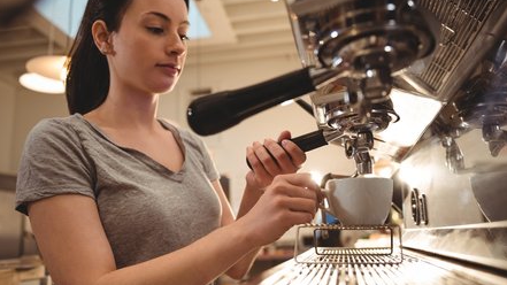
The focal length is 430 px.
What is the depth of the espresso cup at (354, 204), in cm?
67.2
